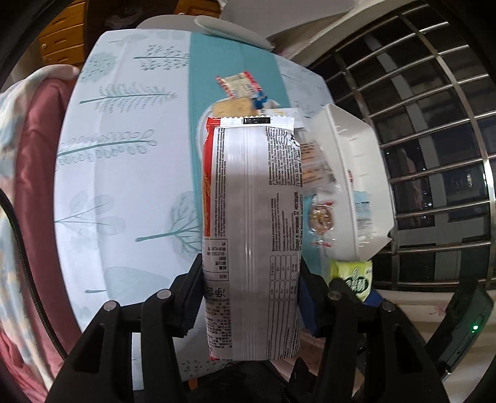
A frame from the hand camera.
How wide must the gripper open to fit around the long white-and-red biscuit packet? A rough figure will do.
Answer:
roughly 5 centimetres
